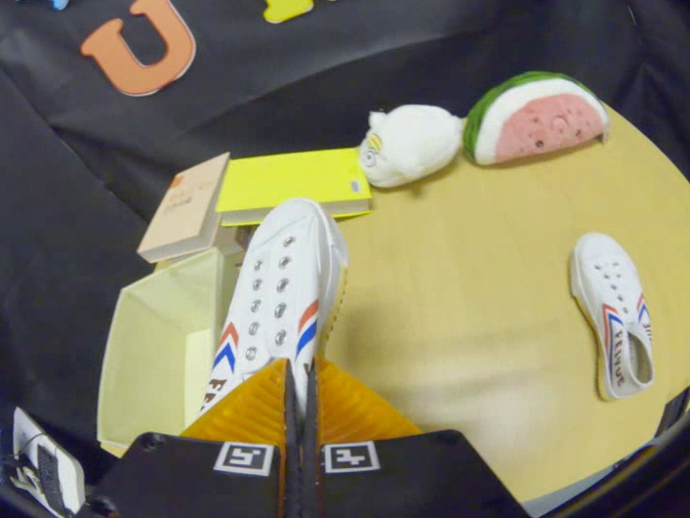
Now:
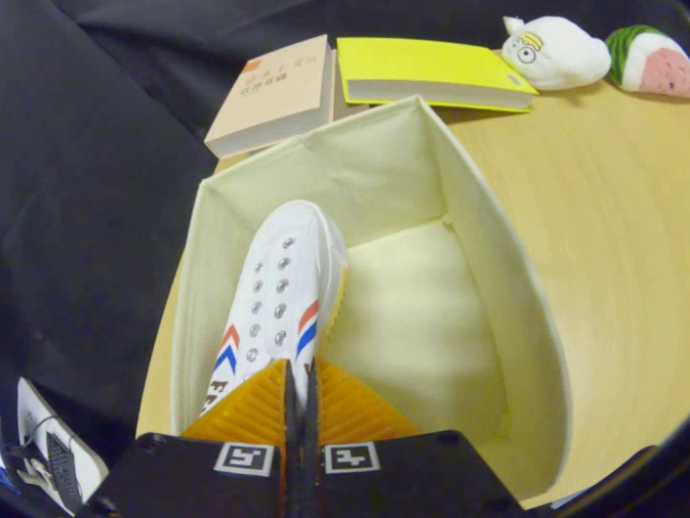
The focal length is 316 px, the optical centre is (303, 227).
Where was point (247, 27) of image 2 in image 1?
[179, 139]
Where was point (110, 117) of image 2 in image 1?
[82, 209]
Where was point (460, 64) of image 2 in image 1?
[310, 180]
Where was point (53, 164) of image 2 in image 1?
[40, 247]
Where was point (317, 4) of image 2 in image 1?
[230, 115]
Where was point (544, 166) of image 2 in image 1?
[363, 263]
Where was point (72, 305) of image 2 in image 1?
[58, 356]
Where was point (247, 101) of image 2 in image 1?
[166, 219]
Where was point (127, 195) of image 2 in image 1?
[98, 274]
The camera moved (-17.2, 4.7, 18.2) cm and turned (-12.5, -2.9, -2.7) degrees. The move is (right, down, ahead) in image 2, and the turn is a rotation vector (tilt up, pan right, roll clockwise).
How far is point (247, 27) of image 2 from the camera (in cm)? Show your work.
Same point in image 1: (179, 139)
Lens distortion: too large to triangulate
Depth ≈ 57.8 cm
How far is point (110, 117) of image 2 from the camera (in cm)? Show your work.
Same point in image 1: (82, 209)
Lens distortion: too large to triangulate
Depth ≈ 66.8 cm
